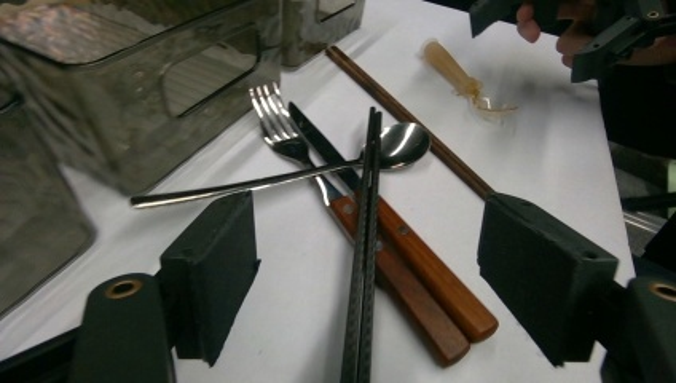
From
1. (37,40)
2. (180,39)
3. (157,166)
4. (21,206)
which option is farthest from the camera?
(37,40)

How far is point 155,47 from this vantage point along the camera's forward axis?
0.513ft

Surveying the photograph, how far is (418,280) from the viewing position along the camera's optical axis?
0.542ft

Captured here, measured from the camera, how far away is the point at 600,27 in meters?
0.252

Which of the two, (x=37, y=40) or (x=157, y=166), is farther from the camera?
(x=37, y=40)

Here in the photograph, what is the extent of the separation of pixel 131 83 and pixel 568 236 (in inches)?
6.82

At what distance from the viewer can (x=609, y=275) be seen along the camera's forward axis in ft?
0.218

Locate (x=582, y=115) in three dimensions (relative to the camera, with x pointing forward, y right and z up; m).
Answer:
(0.315, 0.225, 0.070)

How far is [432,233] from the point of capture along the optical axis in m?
0.199

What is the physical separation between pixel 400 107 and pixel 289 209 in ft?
0.447

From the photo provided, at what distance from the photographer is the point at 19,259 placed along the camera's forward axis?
0.135 m

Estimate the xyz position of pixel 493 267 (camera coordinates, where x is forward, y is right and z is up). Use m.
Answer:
(0.092, 0.042, -0.020)

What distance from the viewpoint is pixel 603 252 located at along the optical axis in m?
0.067

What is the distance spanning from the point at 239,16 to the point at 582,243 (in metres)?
0.202

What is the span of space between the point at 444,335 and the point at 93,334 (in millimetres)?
131

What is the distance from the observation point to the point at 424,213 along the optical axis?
0.686 ft

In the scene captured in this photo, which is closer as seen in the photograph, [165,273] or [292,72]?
[165,273]

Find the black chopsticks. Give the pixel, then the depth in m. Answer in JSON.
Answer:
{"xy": [364, 240], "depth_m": 0.172}
